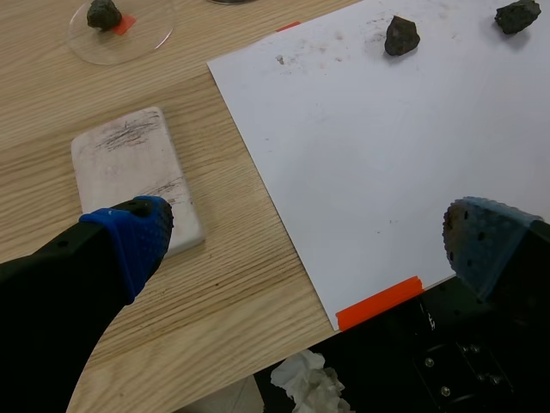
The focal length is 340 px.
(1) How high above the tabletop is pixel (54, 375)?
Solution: 0.116 meters
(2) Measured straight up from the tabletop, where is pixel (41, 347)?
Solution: 0.122 meters
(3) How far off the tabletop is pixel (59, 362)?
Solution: 0.116 meters
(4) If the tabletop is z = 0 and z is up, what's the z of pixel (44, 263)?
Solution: 0.128 meters
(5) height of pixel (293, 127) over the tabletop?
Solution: 0.000 meters
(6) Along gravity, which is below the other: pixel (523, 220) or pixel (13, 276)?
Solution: pixel (523, 220)
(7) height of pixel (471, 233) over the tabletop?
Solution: 0.097 meters
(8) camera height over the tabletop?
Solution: 0.189 meters
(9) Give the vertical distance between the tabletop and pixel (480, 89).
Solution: 0.000 meters
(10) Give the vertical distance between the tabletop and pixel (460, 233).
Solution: 0.093 meters
